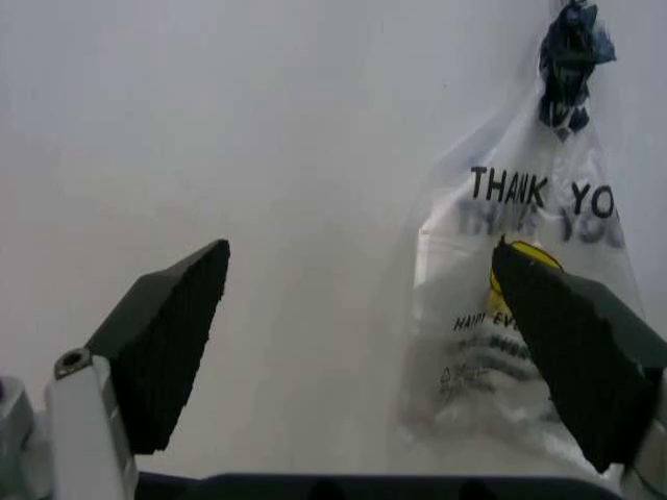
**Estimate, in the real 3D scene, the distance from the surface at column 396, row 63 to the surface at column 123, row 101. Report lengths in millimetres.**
Approximately 343 millimetres.

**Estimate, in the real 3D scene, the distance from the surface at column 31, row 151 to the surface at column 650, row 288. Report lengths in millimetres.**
Approximately 853 millimetres.

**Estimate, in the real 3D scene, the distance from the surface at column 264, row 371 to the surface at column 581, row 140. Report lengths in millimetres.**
Approximately 475 millimetres.

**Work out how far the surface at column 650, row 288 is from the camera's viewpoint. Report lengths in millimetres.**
Estimated at 477 millimetres.

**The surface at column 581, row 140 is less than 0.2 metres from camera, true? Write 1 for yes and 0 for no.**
0

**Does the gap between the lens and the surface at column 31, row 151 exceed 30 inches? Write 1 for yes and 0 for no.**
0

